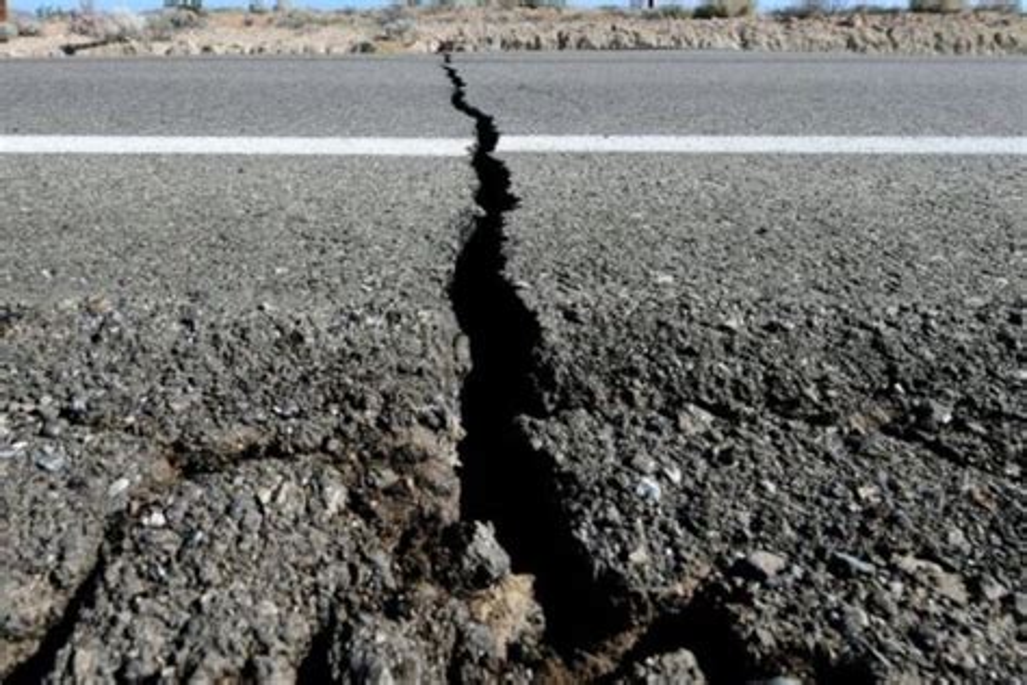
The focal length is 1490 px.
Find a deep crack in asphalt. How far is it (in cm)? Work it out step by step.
Location: (501, 410)
Endpoints: (445, 59), (566, 657)
Size in the image = √((566 - 445)² + (657 - 59)²) = 610 px
True size ≈ 40.0 cm
Distance from the camera = focal length × true size / size in the image = 1490 × 40.0 / 610 = 97.7 cm
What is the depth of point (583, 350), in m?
1.077
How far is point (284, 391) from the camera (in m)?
1.019
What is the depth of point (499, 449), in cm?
97.8
